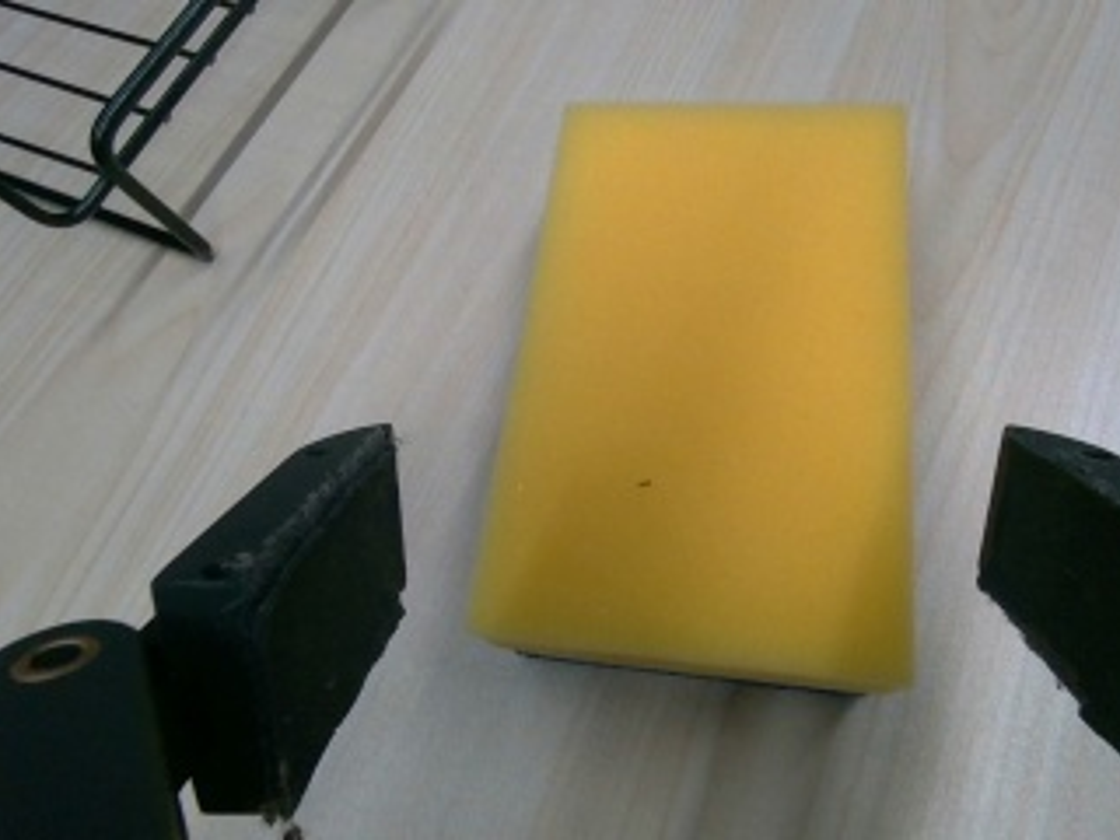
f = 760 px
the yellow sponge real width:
68 millimeters
